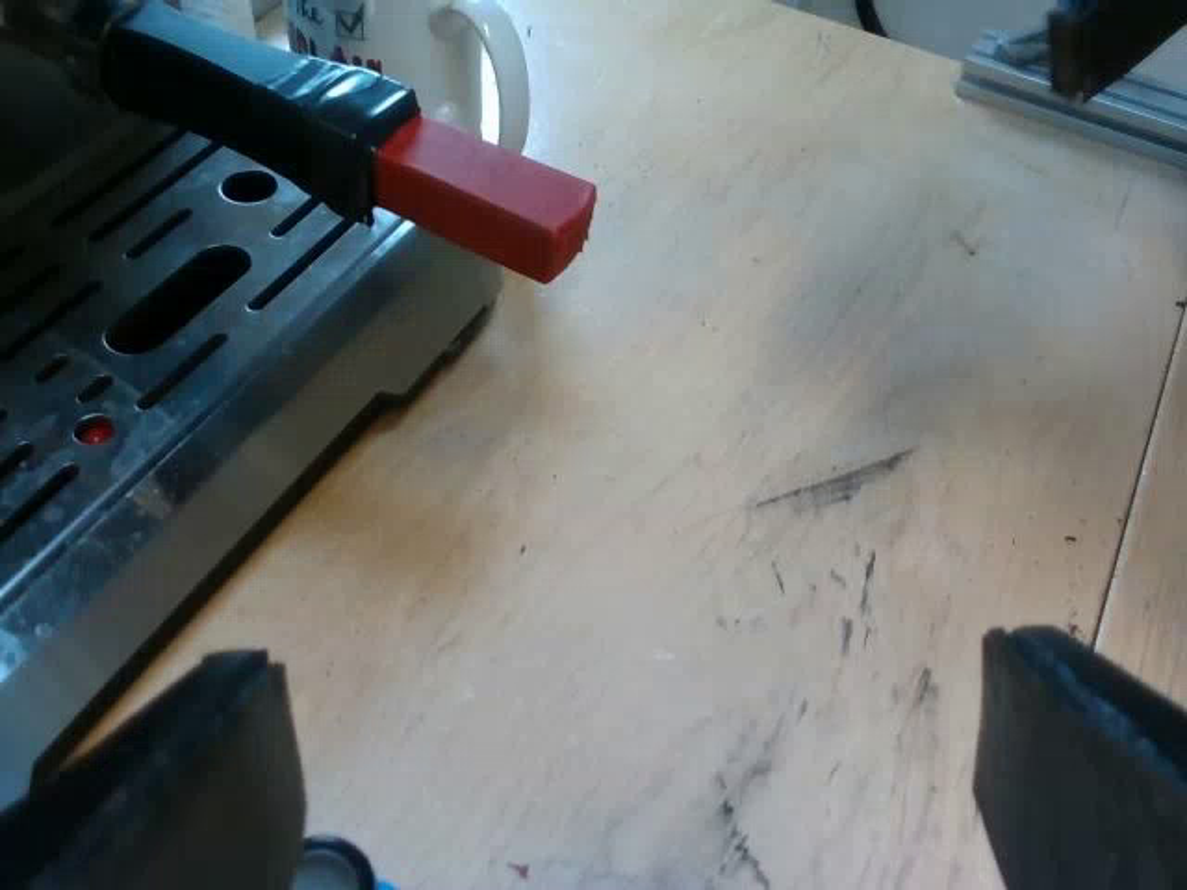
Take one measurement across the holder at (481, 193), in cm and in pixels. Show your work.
Physical size ≈ 3.0 cm
Edges: (309, 192), (369, 71)
Size in pixels = √((369 − 309)² + (192 − 71)²) = 135 px
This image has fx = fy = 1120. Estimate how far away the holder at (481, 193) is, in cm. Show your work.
Depth = focal length × physical size / size in pixels = 1120 × 3.0 / 135 = 24.9 cm
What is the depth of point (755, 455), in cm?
40.4
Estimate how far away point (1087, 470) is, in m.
0.41
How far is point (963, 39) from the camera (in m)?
1.13
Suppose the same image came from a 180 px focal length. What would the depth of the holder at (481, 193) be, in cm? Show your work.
Depth = focal length × physical size / size in pixels = 180 × 3.0 / 135 = 4.0 cm
